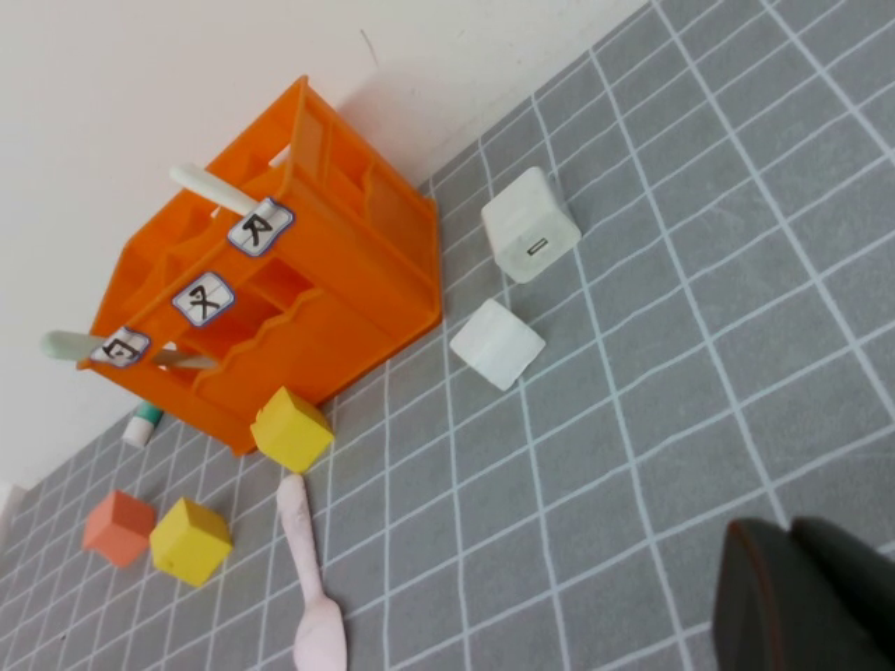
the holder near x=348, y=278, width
~9.0 in
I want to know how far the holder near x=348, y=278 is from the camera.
~20.1 in
